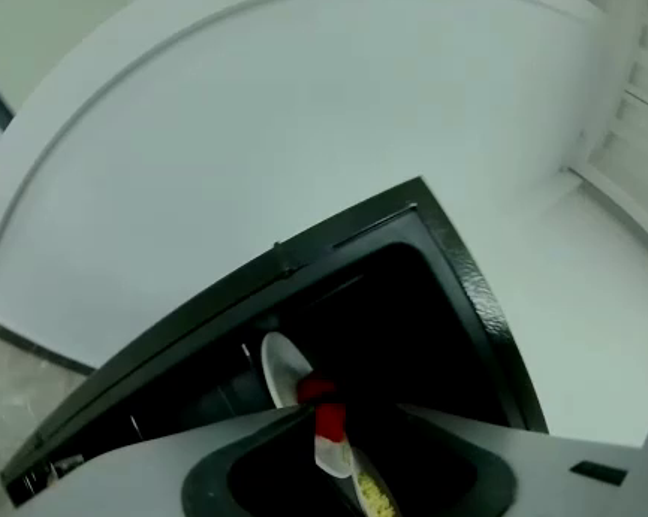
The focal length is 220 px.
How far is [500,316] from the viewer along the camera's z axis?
12.3 centimetres

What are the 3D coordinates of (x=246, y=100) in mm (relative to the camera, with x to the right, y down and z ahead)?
(-150, -301, 391)

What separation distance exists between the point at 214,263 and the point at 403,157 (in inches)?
23.40

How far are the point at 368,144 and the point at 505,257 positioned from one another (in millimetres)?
852

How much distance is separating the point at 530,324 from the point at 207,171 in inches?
48.00

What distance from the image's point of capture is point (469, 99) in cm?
53.7

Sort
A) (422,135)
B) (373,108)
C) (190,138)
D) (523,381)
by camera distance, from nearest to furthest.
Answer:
(523,381) < (190,138) < (373,108) < (422,135)

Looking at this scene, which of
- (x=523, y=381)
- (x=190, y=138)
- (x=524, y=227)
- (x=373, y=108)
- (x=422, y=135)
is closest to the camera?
(x=523, y=381)

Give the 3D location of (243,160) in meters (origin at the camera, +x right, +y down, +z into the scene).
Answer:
(-0.171, -0.209, 0.463)

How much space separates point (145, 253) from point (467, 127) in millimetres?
964

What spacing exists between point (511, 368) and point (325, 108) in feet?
1.77

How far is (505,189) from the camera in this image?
0.92 metres

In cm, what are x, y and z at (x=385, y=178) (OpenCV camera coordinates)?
(17.4, -23.7, 63.9)

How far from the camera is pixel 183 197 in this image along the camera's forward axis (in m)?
0.45

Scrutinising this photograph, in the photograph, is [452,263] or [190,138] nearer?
[452,263]

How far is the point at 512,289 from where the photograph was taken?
80.2 centimetres

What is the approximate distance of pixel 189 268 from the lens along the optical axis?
555 mm

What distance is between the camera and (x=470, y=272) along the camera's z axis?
131 millimetres

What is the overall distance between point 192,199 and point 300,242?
43.9 centimetres

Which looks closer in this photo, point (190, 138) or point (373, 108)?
point (190, 138)

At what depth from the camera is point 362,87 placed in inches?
17.58

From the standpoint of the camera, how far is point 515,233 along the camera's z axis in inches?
36.21

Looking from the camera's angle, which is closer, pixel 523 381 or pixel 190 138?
pixel 523 381
